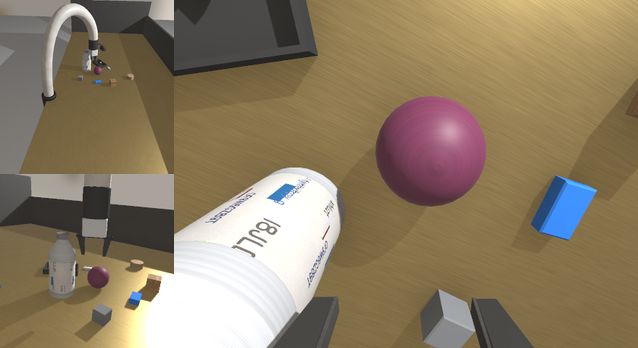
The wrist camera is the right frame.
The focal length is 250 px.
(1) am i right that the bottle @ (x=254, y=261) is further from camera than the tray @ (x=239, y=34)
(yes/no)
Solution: No.
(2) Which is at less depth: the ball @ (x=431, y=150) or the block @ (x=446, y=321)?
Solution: Going with the ball.
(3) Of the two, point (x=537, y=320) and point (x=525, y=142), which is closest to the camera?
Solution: Pretty sure it's point (x=525, y=142).
